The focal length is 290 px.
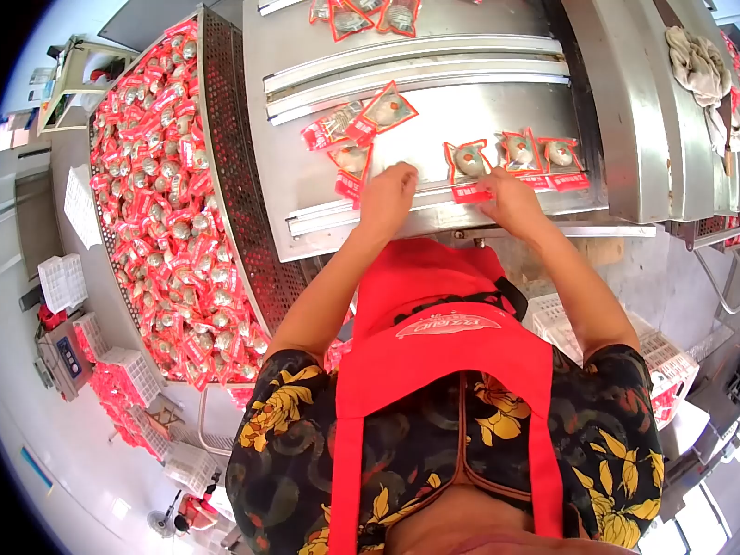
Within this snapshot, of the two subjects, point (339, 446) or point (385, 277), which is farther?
point (385, 277)

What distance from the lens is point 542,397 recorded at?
0.661 ft

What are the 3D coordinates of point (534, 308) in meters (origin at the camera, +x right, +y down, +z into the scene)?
(0.878, 0.176, 1.345)

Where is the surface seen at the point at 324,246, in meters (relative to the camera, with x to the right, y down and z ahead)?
(-0.093, -0.064, 0.580)

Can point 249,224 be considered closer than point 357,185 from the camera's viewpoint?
No

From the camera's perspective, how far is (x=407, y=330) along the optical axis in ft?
0.991

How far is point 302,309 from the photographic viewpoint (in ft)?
1.260

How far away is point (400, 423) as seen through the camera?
0.216 m

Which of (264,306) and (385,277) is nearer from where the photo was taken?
(385,277)

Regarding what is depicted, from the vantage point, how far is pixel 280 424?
0.238m

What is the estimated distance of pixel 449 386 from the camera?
233 millimetres

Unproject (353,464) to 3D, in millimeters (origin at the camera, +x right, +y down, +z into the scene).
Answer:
(-17, 144, 185)

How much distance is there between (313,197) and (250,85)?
0.305 metres

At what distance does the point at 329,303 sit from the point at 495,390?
237 mm

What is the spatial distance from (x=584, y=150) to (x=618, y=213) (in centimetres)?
17.5

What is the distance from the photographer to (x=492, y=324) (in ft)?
0.920

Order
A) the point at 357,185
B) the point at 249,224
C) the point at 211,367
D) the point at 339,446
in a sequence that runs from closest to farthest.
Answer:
the point at 339,446 < the point at 357,185 < the point at 249,224 < the point at 211,367

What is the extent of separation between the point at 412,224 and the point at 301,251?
9.38 inches

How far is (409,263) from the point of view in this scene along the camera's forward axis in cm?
63.7

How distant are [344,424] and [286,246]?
17.61 inches

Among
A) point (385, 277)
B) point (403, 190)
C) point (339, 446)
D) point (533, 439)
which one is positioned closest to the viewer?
point (533, 439)

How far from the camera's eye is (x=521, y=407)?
0.207 meters

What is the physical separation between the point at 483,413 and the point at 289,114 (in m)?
0.577
